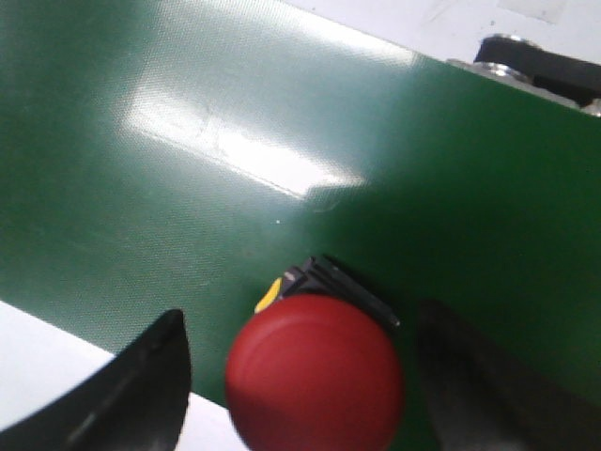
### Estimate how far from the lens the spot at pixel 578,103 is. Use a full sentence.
The camera sees the spot at pixel 578,103 at a depth of 18 cm.

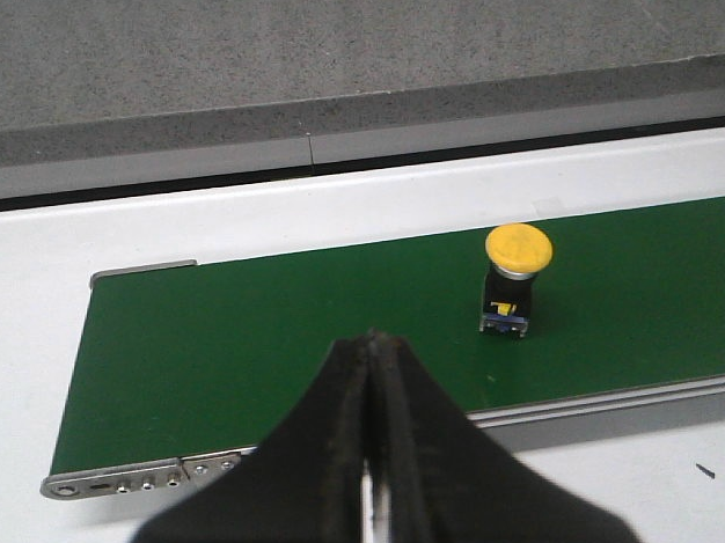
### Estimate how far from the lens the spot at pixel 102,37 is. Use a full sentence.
The camera sees the spot at pixel 102,37 at a depth of 61 cm.

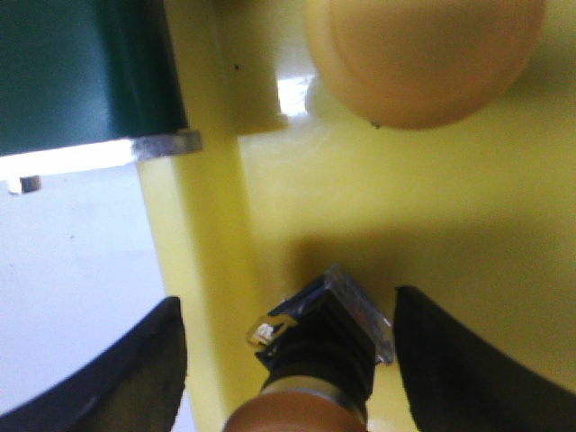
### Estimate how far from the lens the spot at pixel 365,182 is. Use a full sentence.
The camera sees the spot at pixel 365,182 at a depth of 16 cm.

